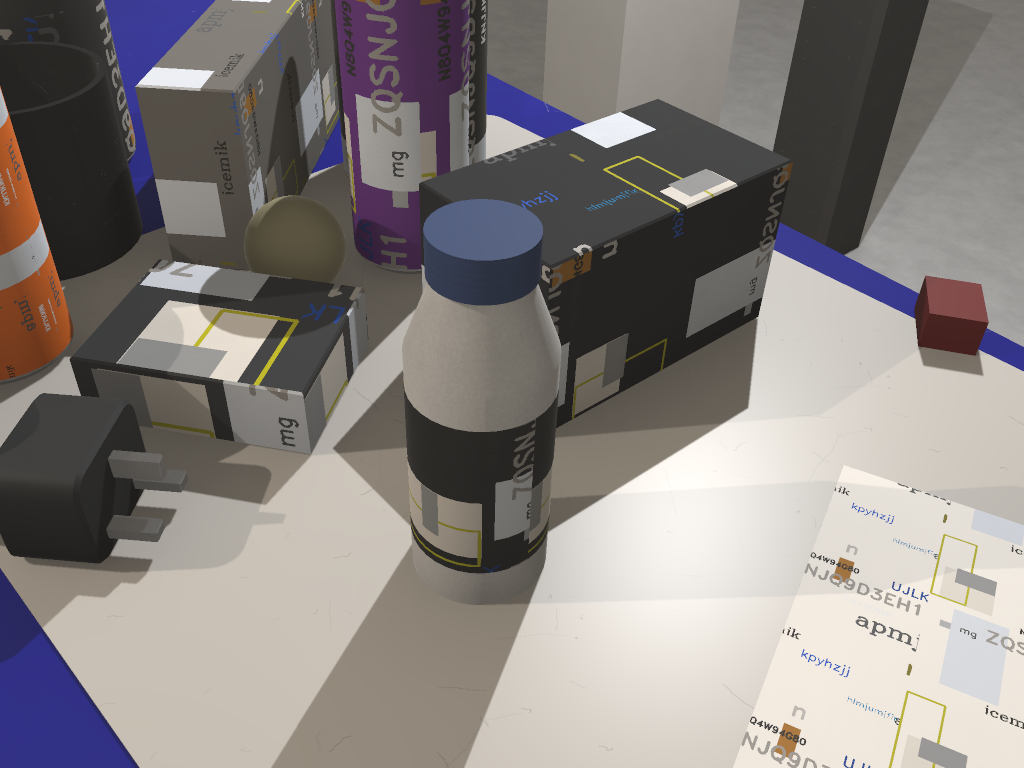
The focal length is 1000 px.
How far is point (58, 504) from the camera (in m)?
0.296
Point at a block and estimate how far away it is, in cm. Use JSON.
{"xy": [950, 315], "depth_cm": 41.0}
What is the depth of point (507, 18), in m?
3.241
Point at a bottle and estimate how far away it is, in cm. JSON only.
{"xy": [481, 404], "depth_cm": 25.9}
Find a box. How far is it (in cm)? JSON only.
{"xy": [636, 238], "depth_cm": 34.6}
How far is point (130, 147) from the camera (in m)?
0.524
